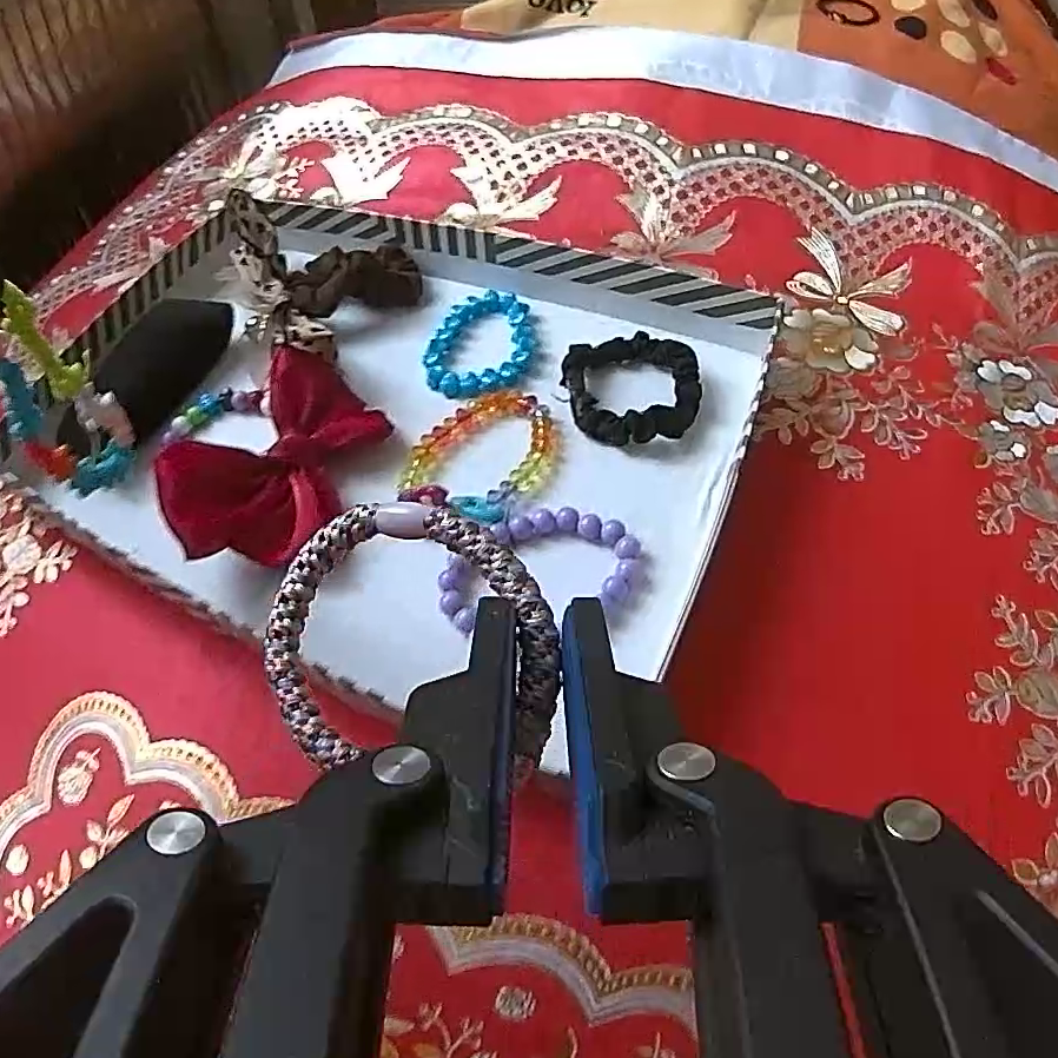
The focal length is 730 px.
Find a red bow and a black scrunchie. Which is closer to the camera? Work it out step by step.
Red bow: at (224, 497), depth ~ 27.0 cm
Black scrunchie: at (676, 359), depth ~ 31.6 cm
Compare the depths: 27.0 < 31.6
Closer to the camera: red bow
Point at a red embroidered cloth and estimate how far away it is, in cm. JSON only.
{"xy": [1003, 577], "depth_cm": 24.7}
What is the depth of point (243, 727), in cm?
23.7
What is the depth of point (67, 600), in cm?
27.5
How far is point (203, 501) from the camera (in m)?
0.265
